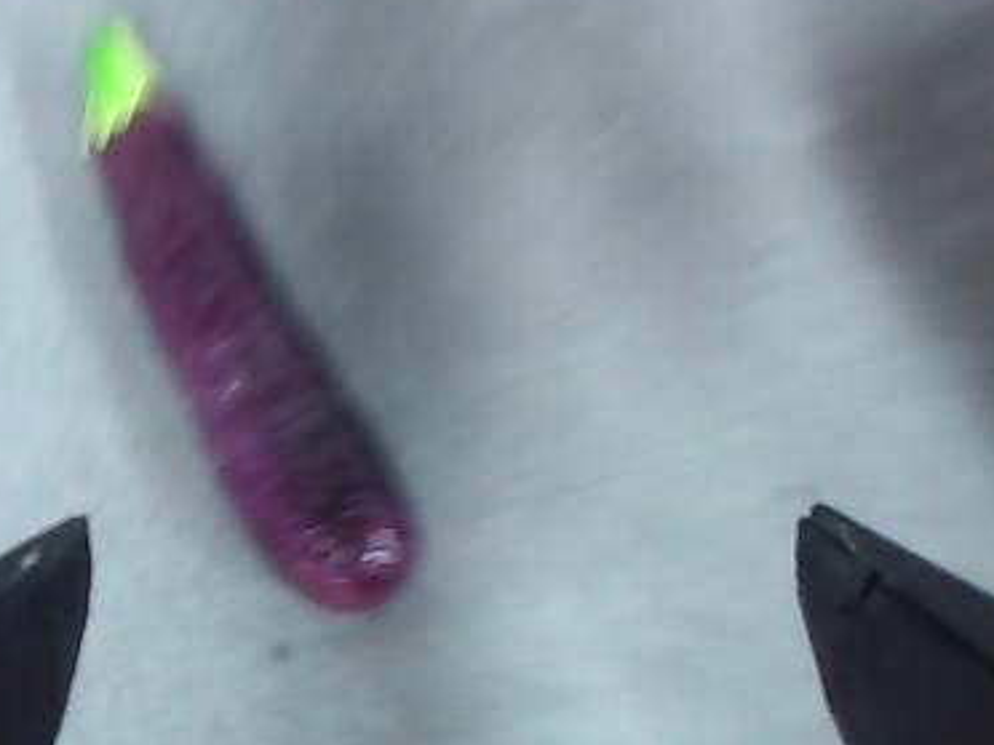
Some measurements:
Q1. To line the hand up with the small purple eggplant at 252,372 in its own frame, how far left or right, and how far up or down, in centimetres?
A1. left: 4.9 / down: 5.1

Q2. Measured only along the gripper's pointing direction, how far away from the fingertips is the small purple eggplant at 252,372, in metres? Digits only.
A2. 0.165

